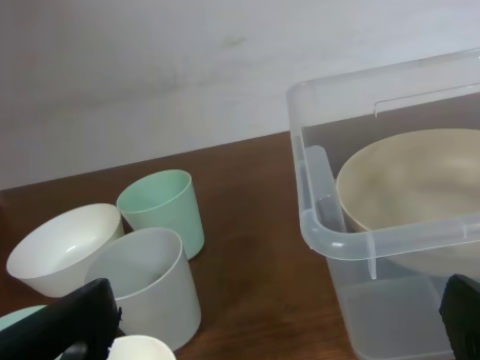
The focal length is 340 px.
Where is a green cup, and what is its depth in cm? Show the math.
Position in the image: (163, 207)
Edge pixels: (130, 225), (198, 209)
Size in the image = √((198 − 130)² + (225 − 209)²) = 70 px
Real size ≈ 6.6 cm
Depth = focal length × real size ÷ size in the image = 340 × 6.6 ÷ 70 = 32.1 cm
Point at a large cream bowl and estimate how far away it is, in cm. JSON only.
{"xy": [451, 184], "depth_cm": 36.3}
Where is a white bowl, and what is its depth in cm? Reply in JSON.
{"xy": [64, 248], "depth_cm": 40.8}
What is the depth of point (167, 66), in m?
0.557
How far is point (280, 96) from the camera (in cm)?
59.3
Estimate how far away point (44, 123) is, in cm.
58.6
